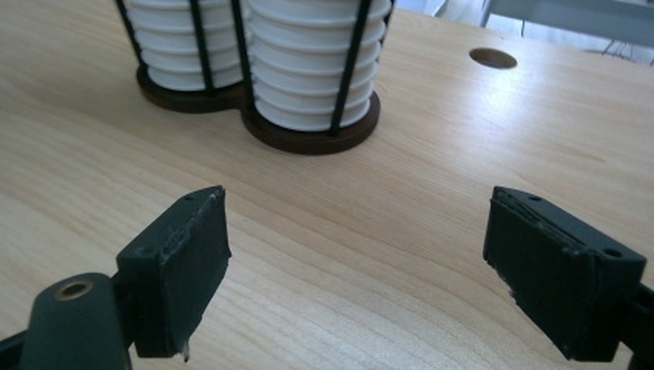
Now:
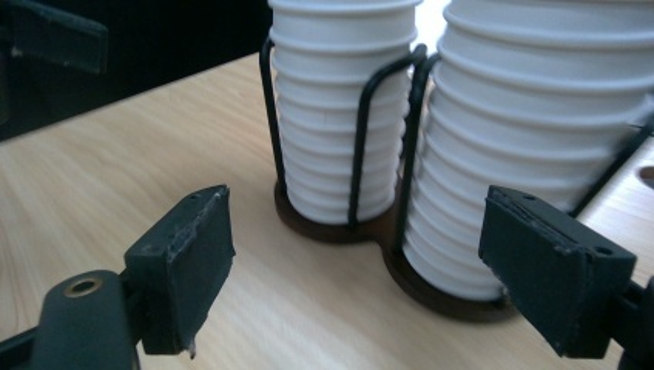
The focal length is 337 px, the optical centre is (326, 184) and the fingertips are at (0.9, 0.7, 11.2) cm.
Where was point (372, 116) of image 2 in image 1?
out of view
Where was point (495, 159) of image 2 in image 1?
out of view
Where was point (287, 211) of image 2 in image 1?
[150, 88]
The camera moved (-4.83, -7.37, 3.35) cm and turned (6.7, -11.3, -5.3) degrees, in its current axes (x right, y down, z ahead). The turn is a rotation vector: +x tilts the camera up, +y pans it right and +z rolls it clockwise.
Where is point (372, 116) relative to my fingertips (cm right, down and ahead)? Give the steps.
Same point in image 1: out of view, so can't triangulate
Depth ≈ 19.0 cm
Right of the camera = (x - centre x) * depth / focal length = (372 - 326) * 19.0 / 337 = 2.6 cm
Down from the camera = (y - centre y) * depth / focal length = (116 - 184) * 19.0 / 337 = -3.8 cm
From the fingertips = (right, down, depth) - fingertips = (2.6, -3.8, 19.0) - (0.9, 0.7, 11.2) = (1.7, -4.5, 7.8) cm
Would the fingertips close on that exact spot? no
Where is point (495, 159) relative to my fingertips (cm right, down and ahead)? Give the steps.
Same point in image 1: out of view, so can't triangulate
Depth ≈ 14.0 cm
Right of the camera = (x - centre x) * depth / focal length = (495 - 326) * 14.0 / 337 = 7.0 cm
Down from the camera = (y - centre y) * depth / focal length = (159 - 184) * 14.0 / 337 = -1.0 cm
From the fingertips = (right, down, depth) - fingertips = (7.0, -1.0, 14.0) - (0.9, 0.7, 11.2) = (6.1, -1.7, 2.8) cm
Would the fingertips close on that exact spot? no
